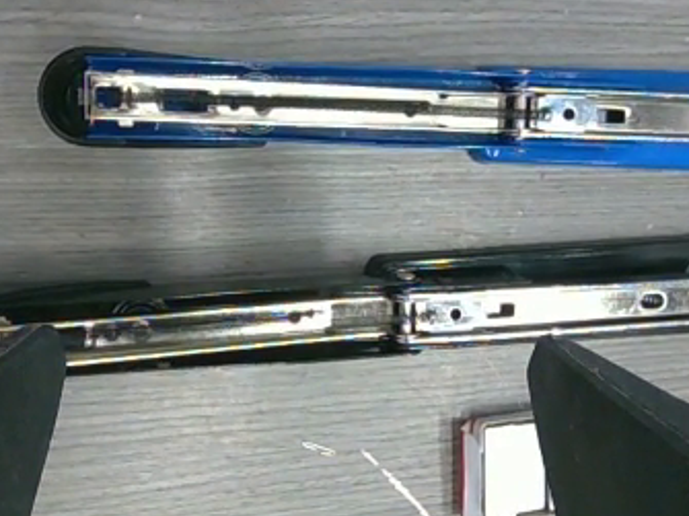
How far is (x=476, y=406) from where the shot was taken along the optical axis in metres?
0.295

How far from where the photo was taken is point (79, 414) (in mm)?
254

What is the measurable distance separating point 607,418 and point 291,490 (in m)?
0.184

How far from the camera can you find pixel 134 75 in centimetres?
21.8

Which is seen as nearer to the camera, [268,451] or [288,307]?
[288,307]

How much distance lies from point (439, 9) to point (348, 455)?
15.5cm

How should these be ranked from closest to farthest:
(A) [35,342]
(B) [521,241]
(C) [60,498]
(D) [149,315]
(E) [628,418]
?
(E) [628,418]
(A) [35,342]
(D) [149,315]
(C) [60,498]
(B) [521,241]

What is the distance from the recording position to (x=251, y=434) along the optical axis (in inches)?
10.70

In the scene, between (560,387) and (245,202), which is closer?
(560,387)

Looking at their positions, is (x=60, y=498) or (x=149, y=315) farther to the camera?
(x=60, y=498)

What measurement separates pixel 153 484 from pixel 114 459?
1.6 centimetres

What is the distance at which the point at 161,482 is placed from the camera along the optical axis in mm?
265

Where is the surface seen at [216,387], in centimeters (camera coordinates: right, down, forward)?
(-4.3, 4.3, 26.6)

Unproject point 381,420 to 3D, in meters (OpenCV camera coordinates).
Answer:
(0.013, 0.057, 0.285)

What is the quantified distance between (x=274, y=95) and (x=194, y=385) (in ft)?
0.323

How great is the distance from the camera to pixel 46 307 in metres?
0.223

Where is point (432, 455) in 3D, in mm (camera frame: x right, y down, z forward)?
(31, 71, 292)

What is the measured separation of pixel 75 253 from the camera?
246 mm

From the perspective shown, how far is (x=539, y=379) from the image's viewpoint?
14.6cm

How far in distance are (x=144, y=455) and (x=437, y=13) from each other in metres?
0.175

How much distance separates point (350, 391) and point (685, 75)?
0.165 m

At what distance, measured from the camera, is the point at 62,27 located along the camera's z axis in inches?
9.25

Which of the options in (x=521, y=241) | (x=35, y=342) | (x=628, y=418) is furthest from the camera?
(x=521, y=241)
